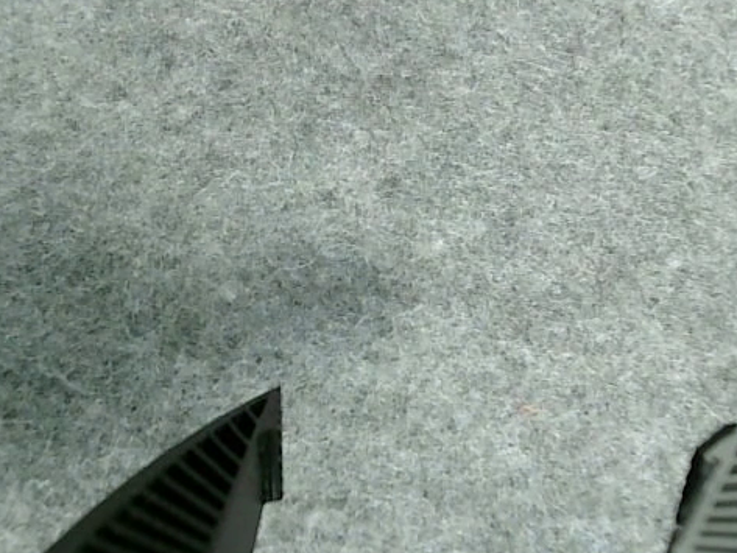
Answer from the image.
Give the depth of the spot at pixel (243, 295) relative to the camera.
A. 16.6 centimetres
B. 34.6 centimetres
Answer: A
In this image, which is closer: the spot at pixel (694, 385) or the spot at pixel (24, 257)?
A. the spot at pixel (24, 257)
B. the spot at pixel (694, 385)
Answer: A
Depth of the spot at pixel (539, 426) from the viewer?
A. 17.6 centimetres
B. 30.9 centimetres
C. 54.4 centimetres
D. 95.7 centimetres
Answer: A
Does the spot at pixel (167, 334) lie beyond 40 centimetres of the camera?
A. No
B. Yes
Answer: A
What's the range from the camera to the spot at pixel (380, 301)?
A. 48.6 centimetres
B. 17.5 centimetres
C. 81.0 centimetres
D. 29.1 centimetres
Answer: B
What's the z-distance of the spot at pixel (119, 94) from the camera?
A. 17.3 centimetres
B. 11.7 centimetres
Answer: A
